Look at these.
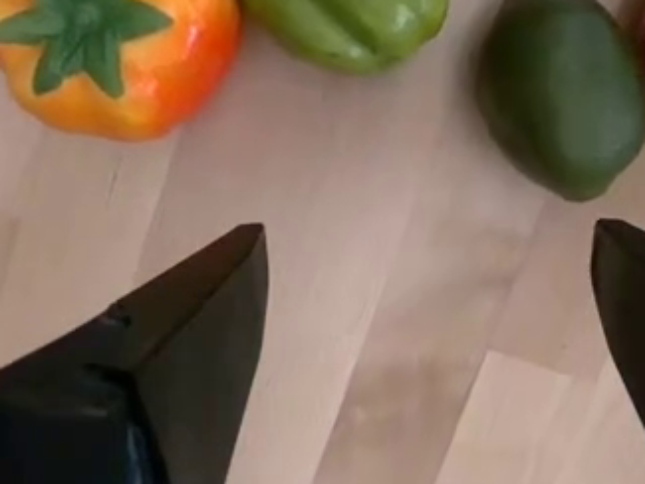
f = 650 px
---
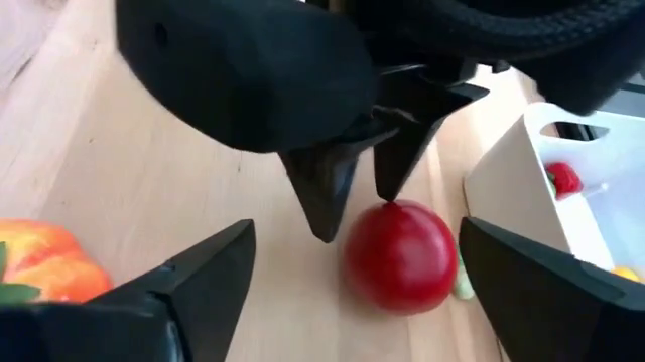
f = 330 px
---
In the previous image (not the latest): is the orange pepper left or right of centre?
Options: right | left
left
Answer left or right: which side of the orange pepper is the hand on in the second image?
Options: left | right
right
